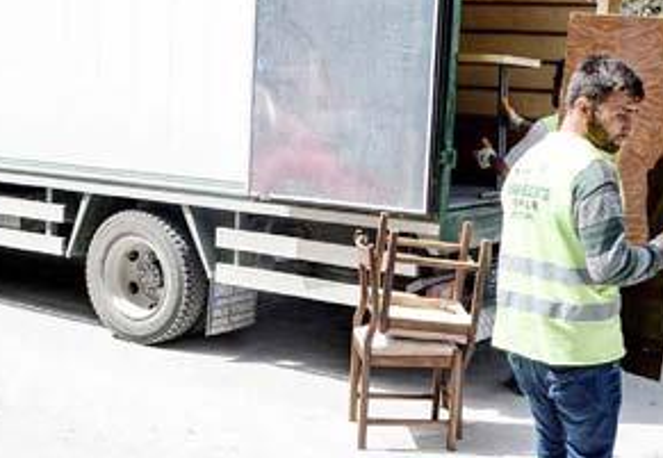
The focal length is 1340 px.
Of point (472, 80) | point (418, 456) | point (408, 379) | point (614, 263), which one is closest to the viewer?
point (614, 263)

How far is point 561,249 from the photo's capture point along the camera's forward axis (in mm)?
4098

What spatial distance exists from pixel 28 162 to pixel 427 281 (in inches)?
113

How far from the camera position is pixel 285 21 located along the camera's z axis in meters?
6.94

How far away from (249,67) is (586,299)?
3.51m

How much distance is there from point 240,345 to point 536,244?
14.4ft

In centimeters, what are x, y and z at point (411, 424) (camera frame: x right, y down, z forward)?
(37, 91, 621)

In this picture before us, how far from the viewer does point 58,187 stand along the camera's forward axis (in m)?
8.32

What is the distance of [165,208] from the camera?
26.5 feet

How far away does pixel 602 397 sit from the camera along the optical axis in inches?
165

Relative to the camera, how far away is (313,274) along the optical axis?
297 inches

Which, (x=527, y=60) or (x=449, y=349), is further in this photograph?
(x=527, y=60)

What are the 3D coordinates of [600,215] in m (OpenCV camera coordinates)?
(0.80, -0.04, 3.96)

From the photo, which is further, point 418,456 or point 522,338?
point 418,456

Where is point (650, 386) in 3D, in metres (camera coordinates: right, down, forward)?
(1.84, 0.91, 7.64)

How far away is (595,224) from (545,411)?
0.72 metres

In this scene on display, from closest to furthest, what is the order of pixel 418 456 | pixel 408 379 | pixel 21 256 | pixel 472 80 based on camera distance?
1. pixel 418 456
2. pixel 408 379
3. pixel 472 80
4. pixel 21 256

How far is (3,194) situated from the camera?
9088 millimetres

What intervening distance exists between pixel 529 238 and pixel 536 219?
0.22 feet

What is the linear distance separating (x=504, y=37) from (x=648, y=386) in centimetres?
272

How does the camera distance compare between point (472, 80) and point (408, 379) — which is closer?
point (408, 379)

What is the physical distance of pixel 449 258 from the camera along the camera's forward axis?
23.8 feet

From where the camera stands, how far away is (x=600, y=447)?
4210 millimetres
